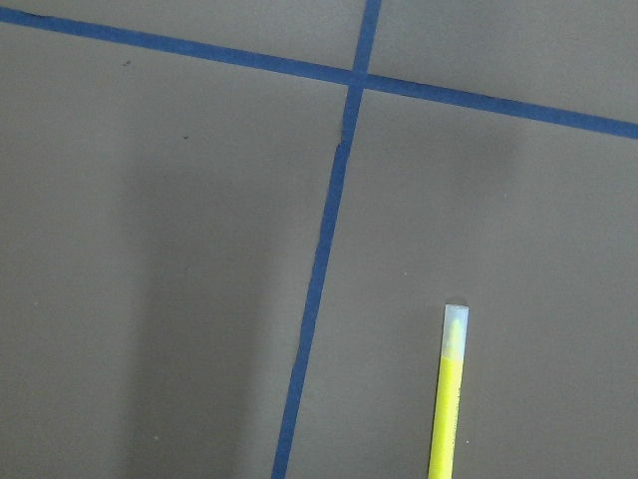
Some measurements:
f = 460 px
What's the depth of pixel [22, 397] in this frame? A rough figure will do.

338 mm.

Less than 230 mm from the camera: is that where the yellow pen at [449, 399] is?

No.

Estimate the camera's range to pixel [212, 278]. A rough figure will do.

327 mm.

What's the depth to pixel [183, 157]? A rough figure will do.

322 mm.

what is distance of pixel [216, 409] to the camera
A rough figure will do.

334 mm.

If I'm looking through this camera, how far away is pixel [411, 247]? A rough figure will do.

321 mm.

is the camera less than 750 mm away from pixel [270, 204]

Yes.

